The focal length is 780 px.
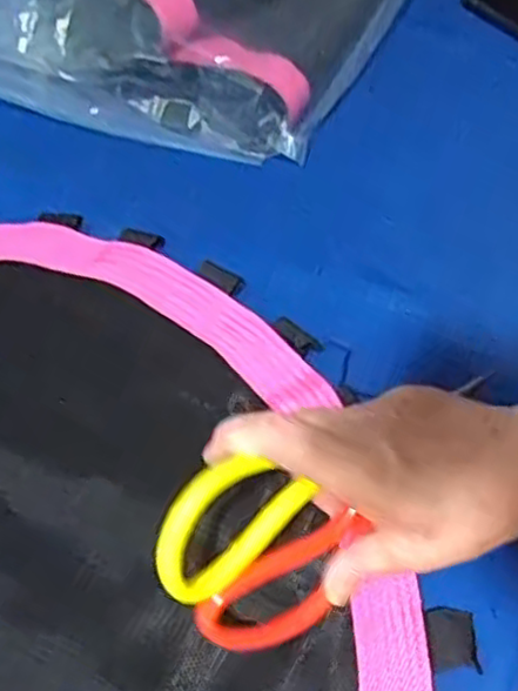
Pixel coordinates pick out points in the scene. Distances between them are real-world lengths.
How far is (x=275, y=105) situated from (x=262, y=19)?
9.2cm

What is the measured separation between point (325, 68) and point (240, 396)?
1.027ft

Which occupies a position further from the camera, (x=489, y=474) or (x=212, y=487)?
(x=212, y=487)

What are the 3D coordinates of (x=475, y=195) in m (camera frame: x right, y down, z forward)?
(0.173, -0.116, 0.631)

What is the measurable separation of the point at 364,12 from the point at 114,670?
1.887 ft

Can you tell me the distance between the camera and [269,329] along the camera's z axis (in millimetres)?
534

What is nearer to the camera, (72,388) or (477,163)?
(72,388)

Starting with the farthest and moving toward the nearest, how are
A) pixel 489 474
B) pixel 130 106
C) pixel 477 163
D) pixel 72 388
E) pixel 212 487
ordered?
pixel 130 106 → pixel 477 163 → pixel 72 388 → pixel 212 487 → pixel 489 474

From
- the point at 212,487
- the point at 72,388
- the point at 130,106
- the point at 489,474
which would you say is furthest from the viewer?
the point at 130,106

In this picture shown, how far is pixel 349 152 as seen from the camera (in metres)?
0.663

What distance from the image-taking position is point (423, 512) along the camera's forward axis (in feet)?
1.097

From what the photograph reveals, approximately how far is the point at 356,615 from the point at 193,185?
0.411 m

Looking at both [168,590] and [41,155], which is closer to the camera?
[168,590]

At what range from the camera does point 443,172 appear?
64.9 centimetres

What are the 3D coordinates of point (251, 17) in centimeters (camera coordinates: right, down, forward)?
(-0.1, -25.4, 68.2)

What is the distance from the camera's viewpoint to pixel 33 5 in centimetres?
69.7

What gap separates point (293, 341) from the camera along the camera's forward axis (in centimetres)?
52.6

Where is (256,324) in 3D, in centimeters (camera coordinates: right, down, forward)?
(0.0, -1.1, 54.2)

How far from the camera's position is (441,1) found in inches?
29.42

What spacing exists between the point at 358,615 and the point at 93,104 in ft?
1.622

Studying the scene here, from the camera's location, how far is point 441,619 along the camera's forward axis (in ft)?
1.276

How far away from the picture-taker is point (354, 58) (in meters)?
0.701

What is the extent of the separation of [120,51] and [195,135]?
0.260 feet
